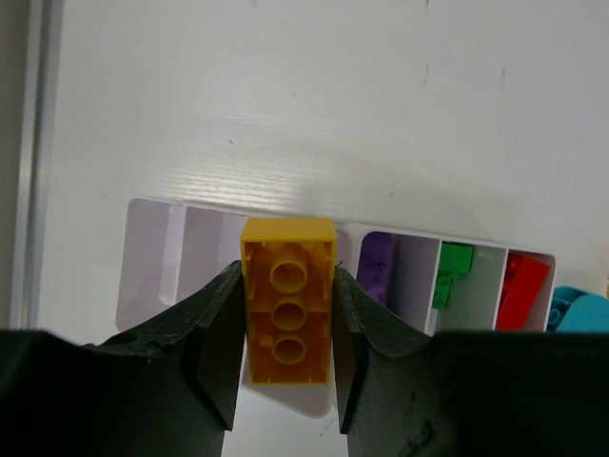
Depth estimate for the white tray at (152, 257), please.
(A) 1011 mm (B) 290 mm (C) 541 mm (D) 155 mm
(B)
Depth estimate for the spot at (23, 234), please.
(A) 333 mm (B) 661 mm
(A)
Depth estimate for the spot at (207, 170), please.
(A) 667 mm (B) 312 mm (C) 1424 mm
(B)
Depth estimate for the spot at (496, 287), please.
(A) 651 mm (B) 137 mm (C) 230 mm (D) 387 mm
(C)
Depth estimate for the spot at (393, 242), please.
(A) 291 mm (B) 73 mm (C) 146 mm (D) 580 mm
(A)
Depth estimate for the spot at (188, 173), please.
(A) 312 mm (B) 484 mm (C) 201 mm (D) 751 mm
(A)
